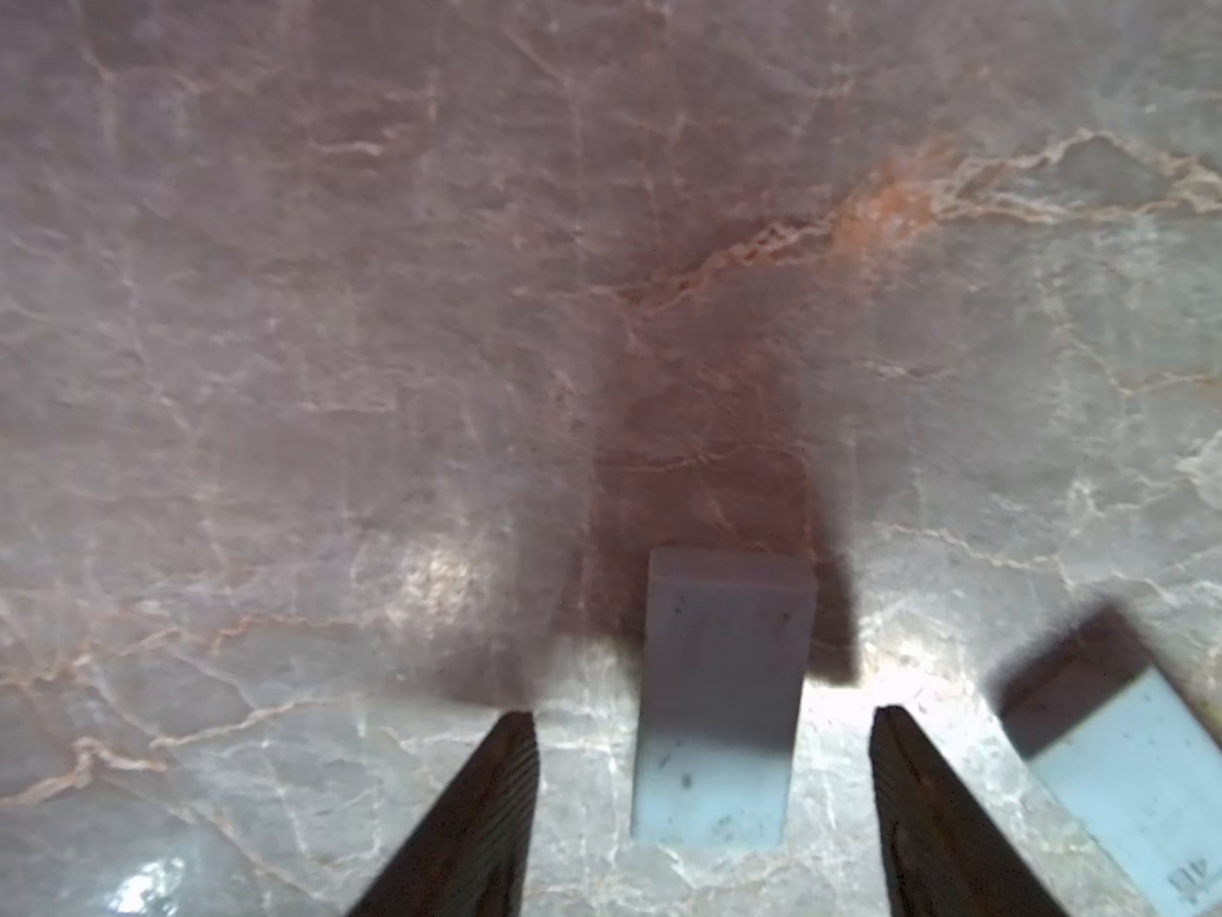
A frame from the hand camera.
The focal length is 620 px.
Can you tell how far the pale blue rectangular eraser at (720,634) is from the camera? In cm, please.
~9.1 cm
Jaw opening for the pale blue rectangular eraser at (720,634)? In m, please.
~0.024 m
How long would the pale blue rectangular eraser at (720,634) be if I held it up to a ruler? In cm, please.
~4.7 cm
